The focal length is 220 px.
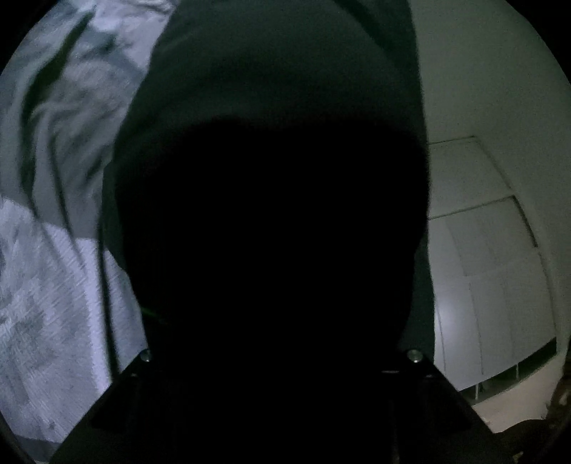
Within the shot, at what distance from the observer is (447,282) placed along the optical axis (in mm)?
1262

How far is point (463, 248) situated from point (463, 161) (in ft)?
2.86

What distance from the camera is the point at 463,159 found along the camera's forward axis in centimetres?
144.8

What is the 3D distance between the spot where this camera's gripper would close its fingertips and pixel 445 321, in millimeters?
1661

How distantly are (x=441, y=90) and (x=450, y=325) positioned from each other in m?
1.88

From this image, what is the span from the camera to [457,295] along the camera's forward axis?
119.4 cm

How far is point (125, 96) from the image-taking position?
169 mm

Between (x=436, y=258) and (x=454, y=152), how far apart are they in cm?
111.3

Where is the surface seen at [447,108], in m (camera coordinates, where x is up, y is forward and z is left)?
(1.191, 1.296, -1.493)

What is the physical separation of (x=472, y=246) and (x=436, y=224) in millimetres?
360

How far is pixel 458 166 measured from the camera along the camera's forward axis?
4.778 ft

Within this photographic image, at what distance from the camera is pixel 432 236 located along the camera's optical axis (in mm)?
1425

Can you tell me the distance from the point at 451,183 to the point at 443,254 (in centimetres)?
65.3

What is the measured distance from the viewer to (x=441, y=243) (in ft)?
4.50

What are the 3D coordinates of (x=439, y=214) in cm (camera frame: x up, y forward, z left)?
(20.8, 143.4, -125.0)

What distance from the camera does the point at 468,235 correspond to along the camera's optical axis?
1.27m

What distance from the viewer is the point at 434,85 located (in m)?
1.14

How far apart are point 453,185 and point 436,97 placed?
2.605ft

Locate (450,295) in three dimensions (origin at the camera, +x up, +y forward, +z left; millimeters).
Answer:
(-400, 1223, -1218)
